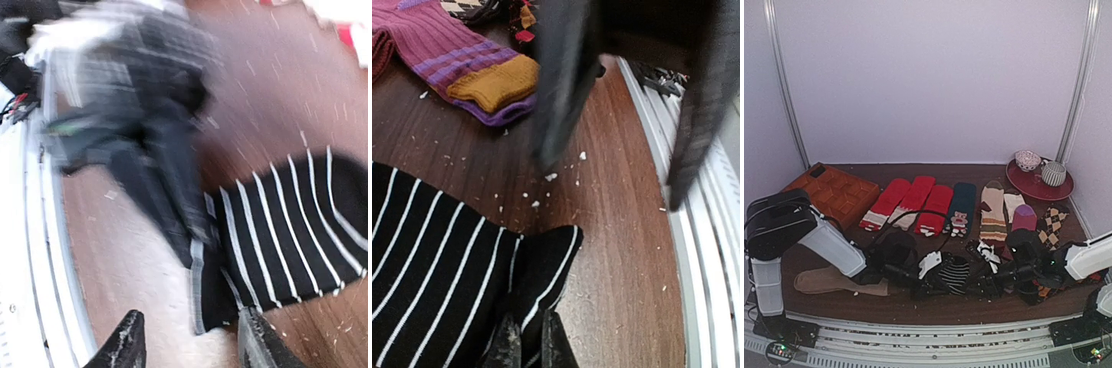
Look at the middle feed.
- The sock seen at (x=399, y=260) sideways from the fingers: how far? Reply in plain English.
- Maybe 5.4 cm left.
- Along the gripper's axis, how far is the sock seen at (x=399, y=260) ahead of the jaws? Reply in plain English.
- The sock seen at (x=399, y=260): 1.0 cm.
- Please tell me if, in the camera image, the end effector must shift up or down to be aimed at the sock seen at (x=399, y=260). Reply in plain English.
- Head up to aim at the sock seen at (x=399, y=260).
